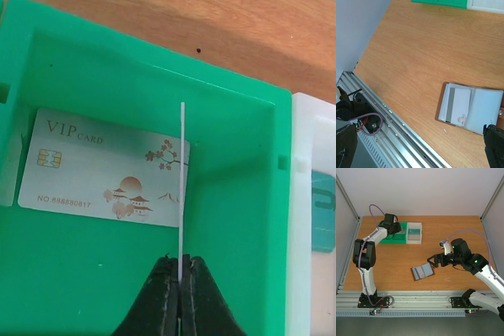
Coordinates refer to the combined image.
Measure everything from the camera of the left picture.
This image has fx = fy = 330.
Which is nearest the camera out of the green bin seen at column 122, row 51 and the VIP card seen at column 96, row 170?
the green bin
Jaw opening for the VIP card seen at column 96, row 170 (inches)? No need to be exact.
2 inches
